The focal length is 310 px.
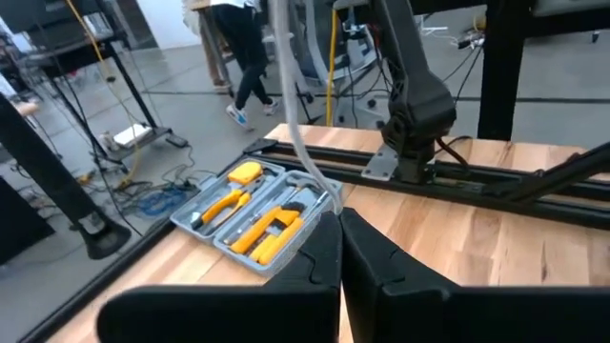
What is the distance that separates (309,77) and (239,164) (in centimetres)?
153.8

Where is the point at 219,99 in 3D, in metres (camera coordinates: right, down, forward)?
(-1.018, -0.868, 3.575)

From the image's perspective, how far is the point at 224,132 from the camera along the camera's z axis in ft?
9.119

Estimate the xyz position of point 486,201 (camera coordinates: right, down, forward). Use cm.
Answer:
(25.3, 3.8, 43.3)

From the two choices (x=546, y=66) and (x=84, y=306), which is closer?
(x=84, y=306)

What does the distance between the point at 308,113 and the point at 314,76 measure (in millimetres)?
551

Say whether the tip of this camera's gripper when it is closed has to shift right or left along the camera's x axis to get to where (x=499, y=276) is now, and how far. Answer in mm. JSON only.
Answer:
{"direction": "right", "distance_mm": 212}

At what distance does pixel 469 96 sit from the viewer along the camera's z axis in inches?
88.24

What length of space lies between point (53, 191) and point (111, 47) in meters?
1.265

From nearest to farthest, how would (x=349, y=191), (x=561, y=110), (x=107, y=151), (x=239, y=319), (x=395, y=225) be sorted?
1. (x=239, y=319)
2. (x=395, y=225)
3. (x=349, y=191)
4. (x=561, y=110)
5. (x=107, y=151)

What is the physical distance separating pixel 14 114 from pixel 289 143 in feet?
4.862

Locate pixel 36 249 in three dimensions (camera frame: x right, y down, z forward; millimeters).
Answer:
(-1766, 488, 1991)

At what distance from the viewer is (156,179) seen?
233.5cm

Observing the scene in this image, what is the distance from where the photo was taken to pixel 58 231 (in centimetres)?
211.6

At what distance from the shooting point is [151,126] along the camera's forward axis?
2822mm

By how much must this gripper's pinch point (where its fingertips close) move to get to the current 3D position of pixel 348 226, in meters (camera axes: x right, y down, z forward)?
(0.002, -0.004, -0.019)

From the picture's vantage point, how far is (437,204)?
1.527 feet

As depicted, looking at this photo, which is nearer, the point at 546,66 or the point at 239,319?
the point at 239,319

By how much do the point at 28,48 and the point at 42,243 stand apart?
1332 millimetres

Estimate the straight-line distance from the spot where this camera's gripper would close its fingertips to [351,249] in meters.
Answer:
0.029

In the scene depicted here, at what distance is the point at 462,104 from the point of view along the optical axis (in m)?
2.185

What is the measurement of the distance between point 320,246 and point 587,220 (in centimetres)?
45.1

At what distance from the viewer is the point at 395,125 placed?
446 millimetres

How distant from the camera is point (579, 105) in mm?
1878

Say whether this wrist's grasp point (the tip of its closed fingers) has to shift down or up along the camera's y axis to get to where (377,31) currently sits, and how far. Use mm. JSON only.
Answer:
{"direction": "up", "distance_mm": 212}

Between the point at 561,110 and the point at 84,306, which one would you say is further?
the point at 561,110

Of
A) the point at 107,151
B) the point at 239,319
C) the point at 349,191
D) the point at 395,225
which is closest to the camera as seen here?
the point at 239,319
